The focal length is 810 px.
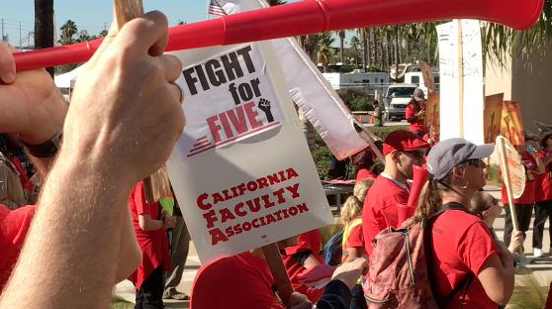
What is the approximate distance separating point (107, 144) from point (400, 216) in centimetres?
497

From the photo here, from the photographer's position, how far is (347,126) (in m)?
3.86

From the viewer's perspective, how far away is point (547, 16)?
22.6 ft

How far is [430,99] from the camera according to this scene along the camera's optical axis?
9.68m

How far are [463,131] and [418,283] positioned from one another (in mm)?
2110

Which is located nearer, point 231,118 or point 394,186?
point 231,118

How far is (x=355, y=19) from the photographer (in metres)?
1.32

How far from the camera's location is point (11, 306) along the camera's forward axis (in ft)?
3.06

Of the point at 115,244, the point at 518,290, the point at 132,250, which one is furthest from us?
the point at 518,290

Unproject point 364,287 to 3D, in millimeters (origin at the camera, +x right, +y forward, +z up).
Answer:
(485, 4449, -731)

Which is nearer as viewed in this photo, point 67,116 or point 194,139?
point 67,116

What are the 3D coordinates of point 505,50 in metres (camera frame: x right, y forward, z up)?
(2.02, 7.24, 0.92)

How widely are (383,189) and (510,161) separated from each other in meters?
2.04

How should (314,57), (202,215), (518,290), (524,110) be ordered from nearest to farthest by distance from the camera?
(202,215)
(518,290)
(314,57)
(524,110)

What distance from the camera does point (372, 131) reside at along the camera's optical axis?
26.2 meters

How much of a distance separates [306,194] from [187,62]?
2.20 feet

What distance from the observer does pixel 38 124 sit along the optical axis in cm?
158

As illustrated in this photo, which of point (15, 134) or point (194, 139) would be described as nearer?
point (15, 134)

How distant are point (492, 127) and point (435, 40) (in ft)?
5.04

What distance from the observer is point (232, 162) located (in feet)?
9.96

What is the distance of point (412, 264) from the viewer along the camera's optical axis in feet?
13.8

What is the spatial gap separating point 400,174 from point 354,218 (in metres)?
0.69

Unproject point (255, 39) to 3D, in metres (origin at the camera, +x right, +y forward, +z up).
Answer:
(-0.03, 1.31, 0.19)
